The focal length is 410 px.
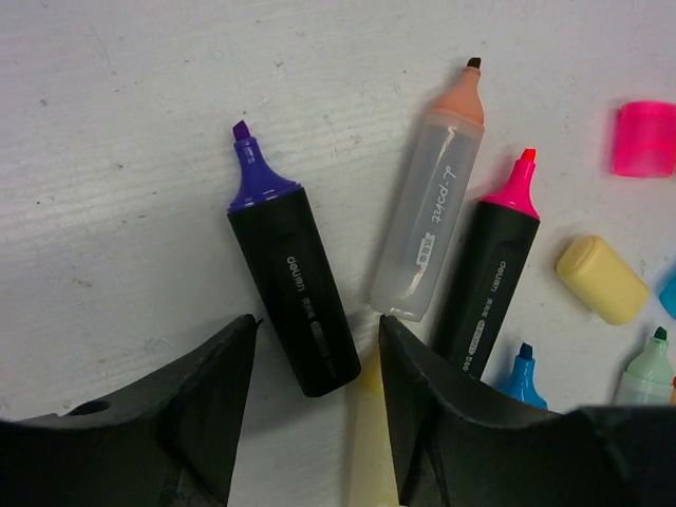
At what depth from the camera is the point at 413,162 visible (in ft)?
0.506

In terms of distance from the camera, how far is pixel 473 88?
15.4 cm

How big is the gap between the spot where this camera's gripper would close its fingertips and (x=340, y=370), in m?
0.018

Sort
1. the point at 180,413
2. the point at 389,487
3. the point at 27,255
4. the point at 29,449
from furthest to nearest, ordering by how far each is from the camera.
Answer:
1. the point at 389,487
2. the point at 27,255
3. the point at 180,413
4. the point at 29,449

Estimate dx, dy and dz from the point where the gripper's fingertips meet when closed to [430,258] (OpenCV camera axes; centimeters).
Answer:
(4.0, -2.4, 0.4)

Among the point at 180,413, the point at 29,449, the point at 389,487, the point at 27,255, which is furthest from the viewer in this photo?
the point at 389,487

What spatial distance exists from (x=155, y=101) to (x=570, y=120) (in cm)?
16.7

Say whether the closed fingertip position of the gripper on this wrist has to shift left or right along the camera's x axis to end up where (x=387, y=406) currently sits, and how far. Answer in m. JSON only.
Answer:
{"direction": "right", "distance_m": 0.022}

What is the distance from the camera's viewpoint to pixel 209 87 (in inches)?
5.48

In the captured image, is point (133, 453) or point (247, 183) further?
point (247, 183)

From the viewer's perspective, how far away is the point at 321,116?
0.150 metres

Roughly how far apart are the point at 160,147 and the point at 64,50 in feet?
0.128

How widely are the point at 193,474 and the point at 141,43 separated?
0.423 feet

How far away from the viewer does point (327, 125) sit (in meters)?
0.151

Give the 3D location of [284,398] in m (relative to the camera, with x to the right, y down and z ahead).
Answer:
(-0.023, 0.055, 0.158)

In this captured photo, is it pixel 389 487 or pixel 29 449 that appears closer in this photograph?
pixel 29 449

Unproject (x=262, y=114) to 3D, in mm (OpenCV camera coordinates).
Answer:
(-29, -50, 145)

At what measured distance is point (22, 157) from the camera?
12.8 centimetres

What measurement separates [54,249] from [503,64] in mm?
180

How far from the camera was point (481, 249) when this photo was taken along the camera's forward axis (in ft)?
0.520

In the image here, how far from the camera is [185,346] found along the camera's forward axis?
0.146 metres

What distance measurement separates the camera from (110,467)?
5.4cm

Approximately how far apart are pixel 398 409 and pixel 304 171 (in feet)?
0.287

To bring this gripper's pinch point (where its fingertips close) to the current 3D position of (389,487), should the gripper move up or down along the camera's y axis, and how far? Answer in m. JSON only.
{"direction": "down", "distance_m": 0.065}

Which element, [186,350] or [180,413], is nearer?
[180,413]

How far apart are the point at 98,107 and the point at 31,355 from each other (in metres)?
0.084

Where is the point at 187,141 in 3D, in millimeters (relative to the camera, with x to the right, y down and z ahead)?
(-53, -39, 139)
